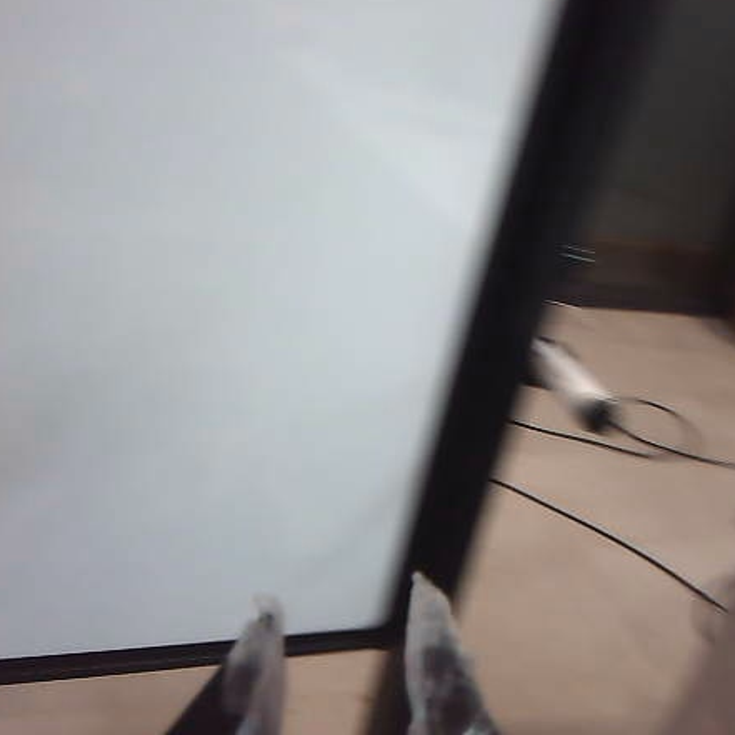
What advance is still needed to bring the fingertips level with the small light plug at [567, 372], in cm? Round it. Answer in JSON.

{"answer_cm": 21}

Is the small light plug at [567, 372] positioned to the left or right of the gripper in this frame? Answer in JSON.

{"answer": "right"}

